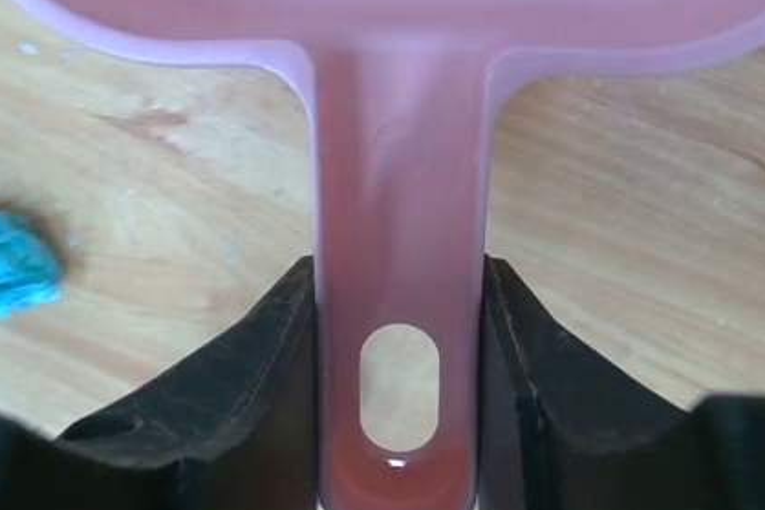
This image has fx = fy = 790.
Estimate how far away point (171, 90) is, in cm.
20.0
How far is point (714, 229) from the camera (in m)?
0.196
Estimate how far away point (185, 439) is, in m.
0.069
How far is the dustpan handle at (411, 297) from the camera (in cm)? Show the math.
Real size ≈ 2.5 cm
Opposite edges: (319, 300), (478, 295)
Size in the image = √((478 − 319)² + (300 − 295)²) = 159 px
Distance = focal length × real size / size in the image = 790 × 2.5 / 159 = 12.4 cm
